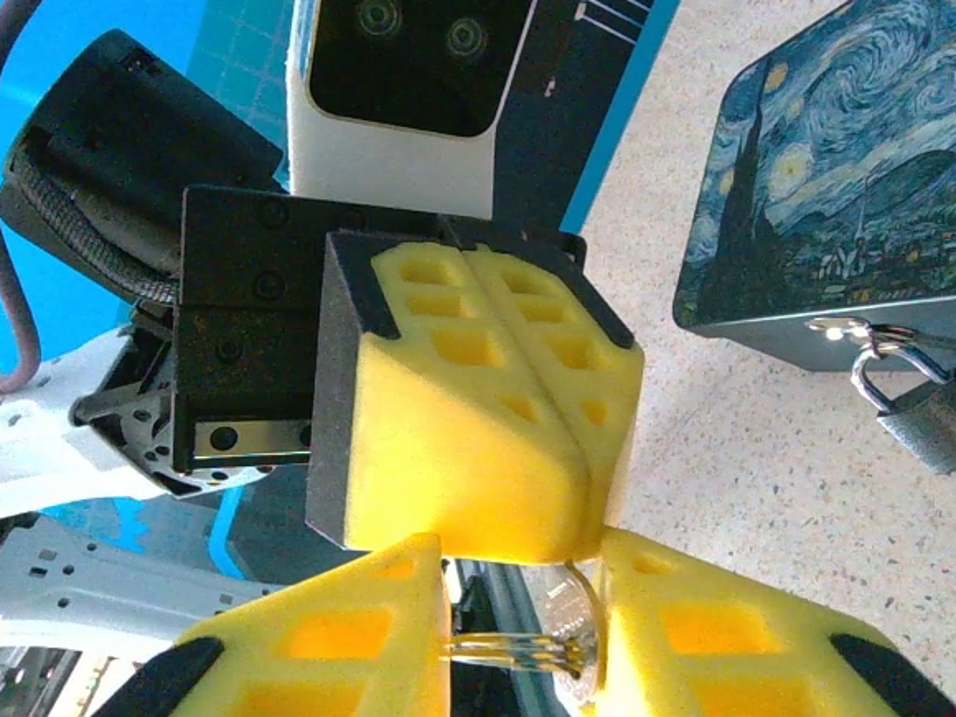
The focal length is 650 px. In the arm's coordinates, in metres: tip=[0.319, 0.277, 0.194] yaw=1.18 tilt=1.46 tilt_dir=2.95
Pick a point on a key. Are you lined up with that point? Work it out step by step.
Key: pixel (567, 605)
Spot straight below the gripper: (521, 567)
Error right in the picture ~ 0.002 m
Error up in the picture ~ -0.005 m
Picture right, in the arm's axes = (cos(yaw), sin(yaw)) = (cos(1.18), sin(1.18)) = (0.381, 0.925)
Picture up, in the arm's axes = (-sin(yaw), cos(yaw)) = (-0.925, 0.381)
Move = error right * picture right + error up * picture up = 0.002 * (0.381, 0.925) + (-0.005) * (-0.925, 0.381) = (0.005, 0.000) m
New position = tip + move = (0.319, 0.277) + (0.005, 0.000) = (0.324, 0.277) m
Distance to move = sqrt(0.005**2 + 0.000**2) = 0.005 m
Lined up (within 0.02 m)? 0.005 < 0.02, so yes
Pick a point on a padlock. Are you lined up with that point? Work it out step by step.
Padlock: pixel (946, 417)
Spot straight below the gripper: (521, 567)
Error right in the picture ~ 0.001 m
Error up in the picture ~ 0.094 m
Picture right, in the arm's axes = (cos(yaw), sin(yaw)) = (cos(1.18), sin(1.18)) = (0.381, 0.925)
Picture up, in the arm's axes = (-sin(yaw), cos(yaw)) = (-0.925, 0.381)
Move = error right * picture right + error up * picture up = 0.001 * (0.381, 0.925) + 0.094 * (-0.925, 0.381) = (-0.087, 0.037) m
New position = tip + move = (0.319, 0.277) + (-0.087, 0.037) = (0.232, 0.314) m
Distance to move = sqrt((-0.087)**2 + 0.037**2) = 0.095 m
Lined up (within 0.02 m)? 0.095 >= 0.02, so no
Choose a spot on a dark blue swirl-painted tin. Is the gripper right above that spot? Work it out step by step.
Dark blue swirl-painted tin: pixel (872, 173)
Spot straight below the gripper: (521, 567)
Error right in the picture ~ 0.046 m
Error up in the picture ~ 0.140 m
Picture right, in the arm's axes = (cos(yaw), sin(yaw)) = (cos(1.18), sin(1.18)) = (0.381, 0.925)
Picture up, in the arm's axes = (-sin(yaw), cos(yaw)) = (-0.925, 0.381)
Move = error right * picture right + error up * picture up = 0.046 * (0.381, 0.925) + 0.140 * (-0.925, 0.381) = (-0.112, 0.096) m
New position = tip + move = (0.319, 0.277) + (-0.112, 0.096) = (0.207, 0.373) m
Distance to move = sqrt((-0.112)**2 + 0.096**2) = 0.148 m
Lined up (within 0.02 m)? 0.148 >= 0.02, so no
